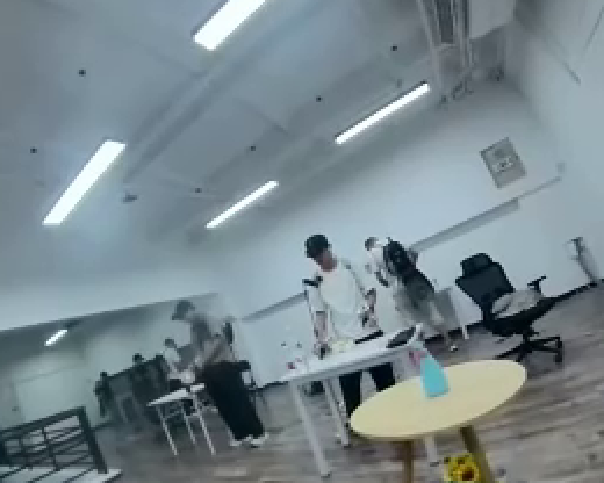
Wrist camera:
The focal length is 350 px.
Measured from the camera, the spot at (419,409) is 127.7 centimeters away.
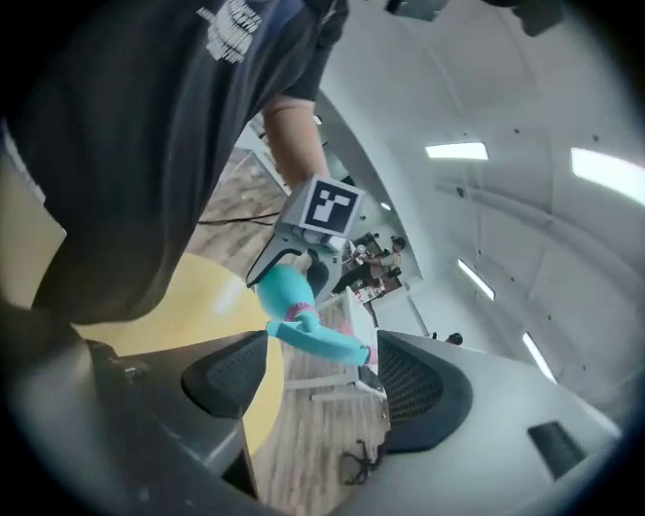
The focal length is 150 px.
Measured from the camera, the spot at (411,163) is 372.4 centimeters away.
